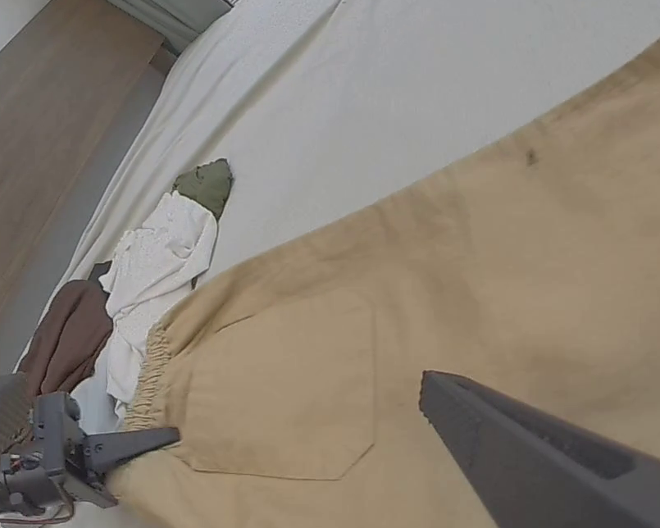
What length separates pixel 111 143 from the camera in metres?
1.08

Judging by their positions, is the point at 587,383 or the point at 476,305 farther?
the point at 476,305

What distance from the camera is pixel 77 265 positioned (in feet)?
2.74

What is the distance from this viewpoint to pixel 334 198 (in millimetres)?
373

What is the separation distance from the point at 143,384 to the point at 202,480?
127 mm

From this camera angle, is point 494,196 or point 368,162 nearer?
point 494,196

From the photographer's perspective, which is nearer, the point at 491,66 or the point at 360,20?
the point at 491,66

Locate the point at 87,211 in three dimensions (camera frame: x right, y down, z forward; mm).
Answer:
(-625, -117, 985)

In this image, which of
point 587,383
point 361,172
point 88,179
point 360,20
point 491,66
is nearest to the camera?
point 587,383

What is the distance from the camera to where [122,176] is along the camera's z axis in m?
0.98

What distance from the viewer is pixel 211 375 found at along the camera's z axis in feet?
1.07

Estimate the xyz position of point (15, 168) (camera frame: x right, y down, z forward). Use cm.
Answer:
(-77.2, -21.1, 85.1)

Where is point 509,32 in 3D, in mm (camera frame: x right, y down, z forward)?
(153, -174, 307)

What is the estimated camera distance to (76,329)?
1.786ft

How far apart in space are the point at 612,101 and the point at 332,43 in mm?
390

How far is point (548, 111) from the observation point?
258mm

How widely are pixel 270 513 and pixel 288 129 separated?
1.290ft

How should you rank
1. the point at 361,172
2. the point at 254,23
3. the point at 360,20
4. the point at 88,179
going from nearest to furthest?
the point at 361,172, the point at 360,20, the point at 254,23, the point at 88,179

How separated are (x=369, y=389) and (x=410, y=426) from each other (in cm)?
3.3

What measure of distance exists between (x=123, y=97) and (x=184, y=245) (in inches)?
35.38

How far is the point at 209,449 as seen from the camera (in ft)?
0.96

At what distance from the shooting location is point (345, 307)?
11.42 inches

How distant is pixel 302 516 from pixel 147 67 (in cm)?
140.9
